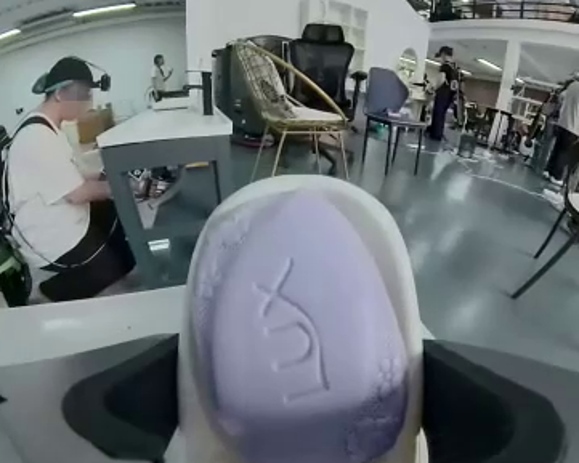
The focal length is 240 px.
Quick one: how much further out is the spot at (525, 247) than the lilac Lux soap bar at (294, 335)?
94.6 cm.

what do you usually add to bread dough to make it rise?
yeast

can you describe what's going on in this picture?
a light purple bar of soap in a pale holder is right up close to the camera, with dark gripper parts on either side. behind it is a big room with a shiny grey floor, some chairs and a white-topped table. a few people are around, including one in a white t-shirt and dark cap on the left.

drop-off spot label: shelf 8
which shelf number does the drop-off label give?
the label says shelf 8.

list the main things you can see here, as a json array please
["bar of soap", "pale soap holder", "gripper", "table", "wicker-style chair", "black office chair", "blue-grey chair", "people"]

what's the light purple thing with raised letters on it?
it's a bar of lux soap.

